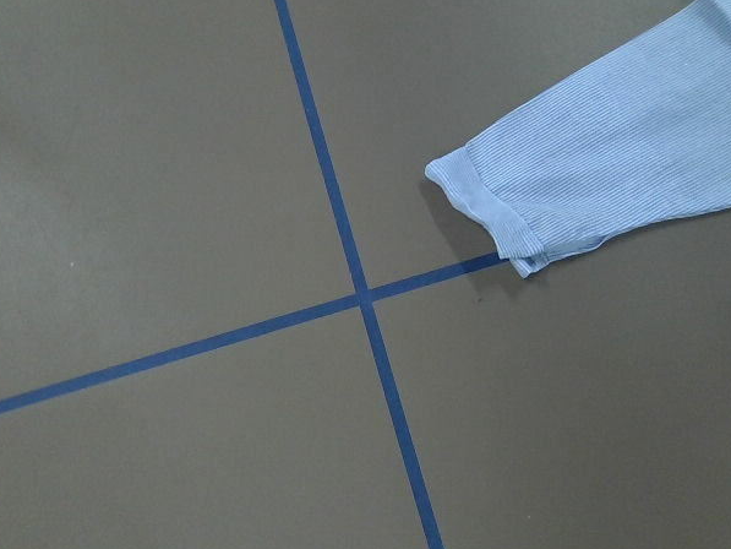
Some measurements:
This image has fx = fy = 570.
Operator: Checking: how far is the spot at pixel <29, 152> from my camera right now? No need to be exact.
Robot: 0.49 m.
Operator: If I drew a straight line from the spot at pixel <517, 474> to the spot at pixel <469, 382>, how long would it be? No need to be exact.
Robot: ~0.07 m
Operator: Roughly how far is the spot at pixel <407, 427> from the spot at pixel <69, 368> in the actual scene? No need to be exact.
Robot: Estimated: 0.27 m.
